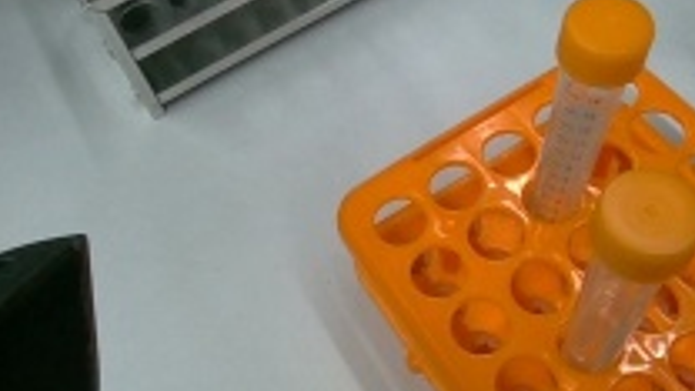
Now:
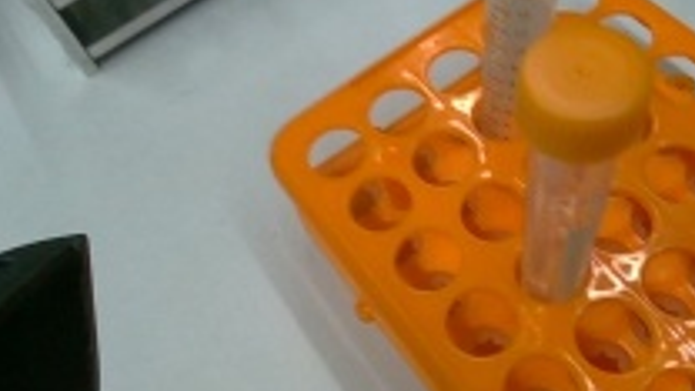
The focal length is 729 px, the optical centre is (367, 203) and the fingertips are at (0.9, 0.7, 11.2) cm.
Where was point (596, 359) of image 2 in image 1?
out of view
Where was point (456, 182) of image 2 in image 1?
[505, 255]
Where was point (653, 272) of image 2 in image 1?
[676, 348]
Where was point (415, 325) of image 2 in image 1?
[468, 386]
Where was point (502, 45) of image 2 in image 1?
[562, 150]
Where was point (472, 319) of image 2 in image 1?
[512, 377]
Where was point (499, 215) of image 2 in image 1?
[543, 288]
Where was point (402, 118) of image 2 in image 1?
[452, 186]
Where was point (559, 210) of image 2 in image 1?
[605, 296]
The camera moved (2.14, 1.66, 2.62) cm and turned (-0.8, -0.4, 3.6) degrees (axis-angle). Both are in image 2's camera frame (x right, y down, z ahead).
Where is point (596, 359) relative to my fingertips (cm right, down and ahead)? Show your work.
Match in image 1: out of view, so can't triangulate
Estimated depth ≈ 17.7 cm
Right of the camera = (x - centre x) * depth / focal length = (596 - 367) * 17.7 / 729 = 5.6 cm
Down from the camera = (y - centre y) * depth / focal length = (359 - 203) * 17.7 / 729 = 3.8 cm
Offset = (right, down, depth) - fingertips = (5.6, 3.8, 17.7) - (0.9, 0.7, 11.2) = (4.7, 3.1, 6.5) cm
Is that point where the fingertips would close? no
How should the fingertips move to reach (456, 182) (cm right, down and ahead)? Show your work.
Match in image 1: (505, 255)
Lens distortion: small
Without the rotation = (505, 255) rotated by (0.8, 0.4, -3.6) degrees = (513, 236)
Shift in x = 513 - 456 = 57 px
Pixels from centre = 513 - 367 = 146 px
Depth = (focal length * move right - pixels from centre * move ahead) / shift = (729 * 2.14 - 146 * 2.62) / 57 = (1560.06 - 382.52) / 57 = 1177.54 / 57 = 20.7 cm
Right of the camera = (x - centre x) * depth / focal length = (456 - 367) * 20.7 / 729 = 2.5 cm
Down from the camera = (y - centre y) * depth / focal length = (182 - 203) * 20.7 / 729 = -0.6 cm
Offset = (right, down, depth) - fingertips = (2.5, -0.6, 20.7) - (0.9, 0.7, 11.2) = (1.6, -1.3, 9.5) cm
Is that point where the fingertips would close? no
